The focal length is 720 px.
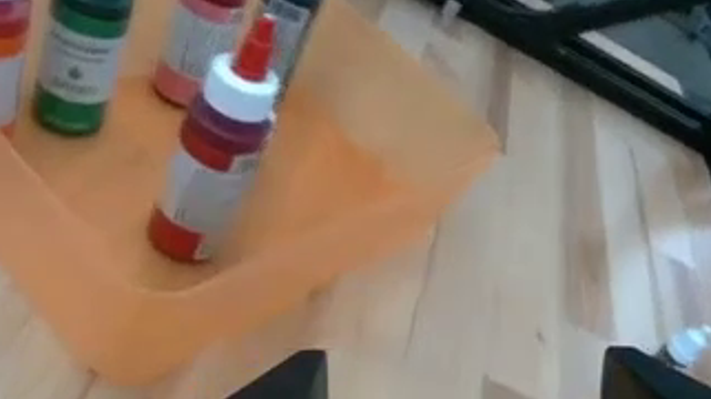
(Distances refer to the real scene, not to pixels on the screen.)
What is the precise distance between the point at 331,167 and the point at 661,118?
0.458m

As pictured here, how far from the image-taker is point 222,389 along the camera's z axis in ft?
0.980

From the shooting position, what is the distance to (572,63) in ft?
2.411

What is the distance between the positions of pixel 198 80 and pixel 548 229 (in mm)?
258

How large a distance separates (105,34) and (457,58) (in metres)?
0.383

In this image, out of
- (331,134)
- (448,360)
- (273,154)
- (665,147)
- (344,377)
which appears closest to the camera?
(344,377)

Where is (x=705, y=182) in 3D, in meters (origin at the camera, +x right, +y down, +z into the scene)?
(0.352, -0.017, 0.700)

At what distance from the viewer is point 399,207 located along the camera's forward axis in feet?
1.128

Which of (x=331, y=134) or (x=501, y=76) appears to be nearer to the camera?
(x=331, y=134)

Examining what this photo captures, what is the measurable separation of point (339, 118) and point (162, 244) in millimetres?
181

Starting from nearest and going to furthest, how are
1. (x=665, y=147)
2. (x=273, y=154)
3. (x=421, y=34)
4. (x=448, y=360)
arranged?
(x=448, y=360)
(x=273, y=154)
(x=421, y=34)
(x=665, y=147)

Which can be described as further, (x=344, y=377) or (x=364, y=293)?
(x=364, y=293)

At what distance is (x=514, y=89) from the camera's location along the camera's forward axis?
2.167ft

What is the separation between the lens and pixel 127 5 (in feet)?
1.089

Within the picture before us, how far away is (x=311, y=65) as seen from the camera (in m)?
0.481

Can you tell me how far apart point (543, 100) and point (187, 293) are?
501 mm

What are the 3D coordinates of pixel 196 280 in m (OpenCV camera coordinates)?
(-0.073, 0.038, 0.337)

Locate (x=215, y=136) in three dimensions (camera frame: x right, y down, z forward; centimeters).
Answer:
(-5.5, -2.5, 29.4)

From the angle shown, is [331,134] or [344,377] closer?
[344,377]

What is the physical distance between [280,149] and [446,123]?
0.101 m

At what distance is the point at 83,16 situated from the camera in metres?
0.325

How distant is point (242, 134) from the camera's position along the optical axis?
29.6cm

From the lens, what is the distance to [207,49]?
0.396 metres
